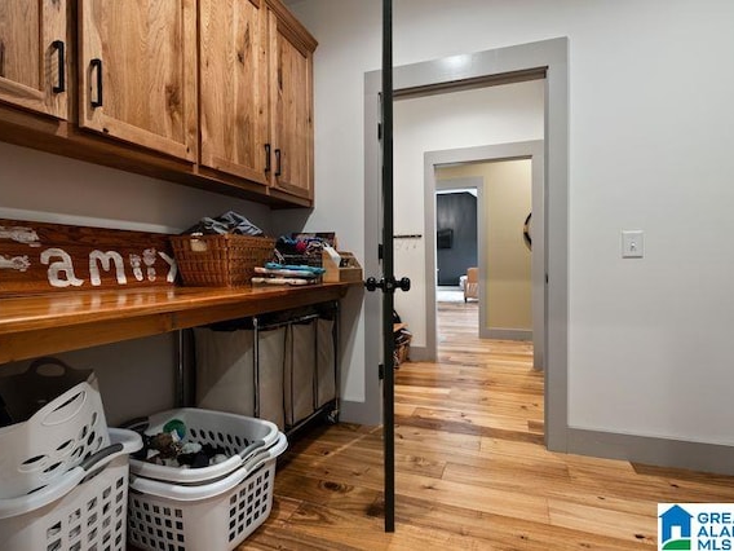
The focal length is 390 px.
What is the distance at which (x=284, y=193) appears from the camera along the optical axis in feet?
6.94

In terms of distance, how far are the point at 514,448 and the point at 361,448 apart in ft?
2.55

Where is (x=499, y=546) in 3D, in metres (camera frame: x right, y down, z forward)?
(0.43, 0.88, 1.27)

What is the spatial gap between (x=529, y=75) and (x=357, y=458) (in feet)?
6.90

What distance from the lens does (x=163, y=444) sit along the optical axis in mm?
1398

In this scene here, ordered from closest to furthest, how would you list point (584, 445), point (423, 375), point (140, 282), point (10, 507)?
point (10, 507) → point (140, 282) → point (584, 445) → point (423, 375)

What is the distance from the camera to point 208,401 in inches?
67.3

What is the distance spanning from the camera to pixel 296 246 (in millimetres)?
2064

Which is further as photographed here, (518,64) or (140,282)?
(518,64)

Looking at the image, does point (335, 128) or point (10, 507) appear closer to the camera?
point (10, 507)

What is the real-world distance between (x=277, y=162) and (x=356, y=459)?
5.01 ft

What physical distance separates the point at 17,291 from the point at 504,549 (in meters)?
1.74

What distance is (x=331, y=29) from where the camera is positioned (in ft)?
7.70

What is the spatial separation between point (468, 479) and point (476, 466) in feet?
0.42

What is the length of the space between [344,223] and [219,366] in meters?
1.08

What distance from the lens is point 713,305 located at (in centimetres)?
172

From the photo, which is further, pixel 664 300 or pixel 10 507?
pixel 664 300

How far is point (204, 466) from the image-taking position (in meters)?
1.29

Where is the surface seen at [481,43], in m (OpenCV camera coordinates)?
(0.60, -1.22, 2.05)

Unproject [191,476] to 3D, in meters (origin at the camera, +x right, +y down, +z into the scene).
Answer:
(-0.51, 0.59, 1.14)

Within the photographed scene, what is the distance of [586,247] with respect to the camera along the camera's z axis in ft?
6.22

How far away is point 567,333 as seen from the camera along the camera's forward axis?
6.32 ft

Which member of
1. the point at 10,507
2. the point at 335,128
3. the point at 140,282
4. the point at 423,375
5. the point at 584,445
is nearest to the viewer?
the point at 10,507
